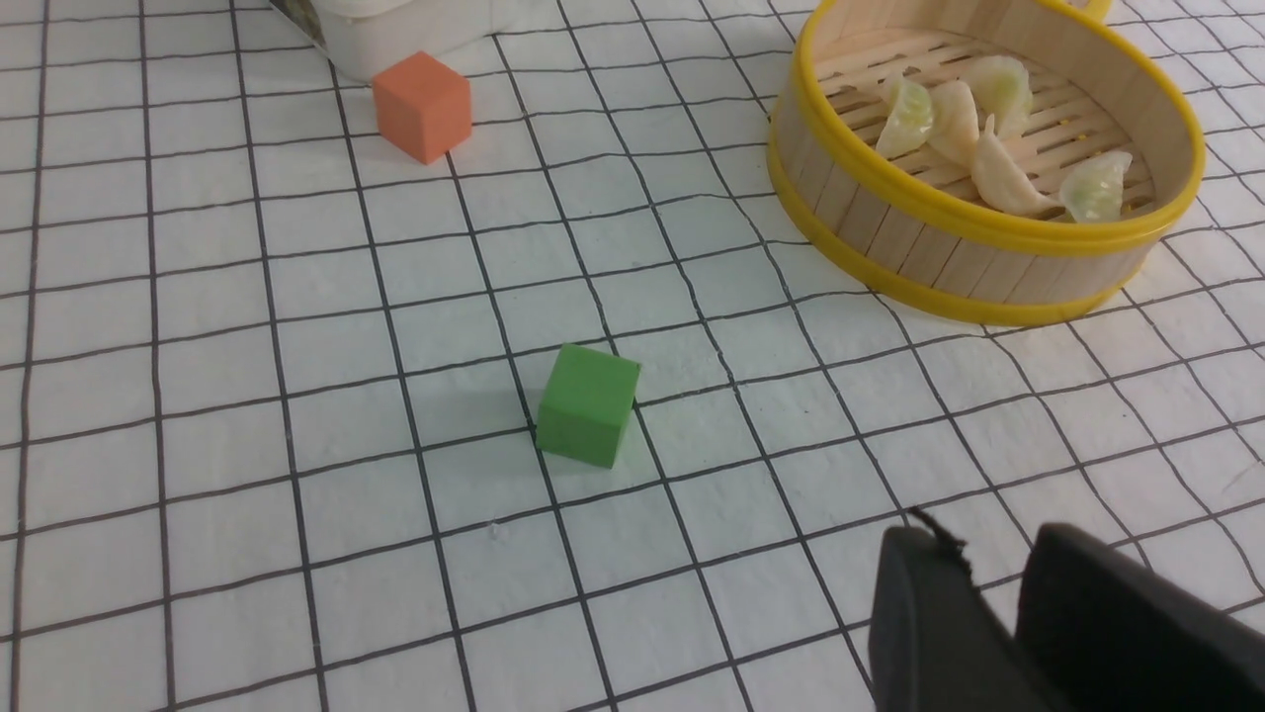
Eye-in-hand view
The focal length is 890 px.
Working up from the photo's lower edge, would the pale green dumpling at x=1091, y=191 be met later than the green cube at x=586, y=406?
Yes.
On a slide of this picture viewed from its reverse side, which way from the pale green dumpling is the green cube at x=586, y=406, left or right?
Right.
If the frame were rotated by one half-turn, where would the green cube at x=586, y=406 sit relative to the pale green dumpling, left or right?
Right.
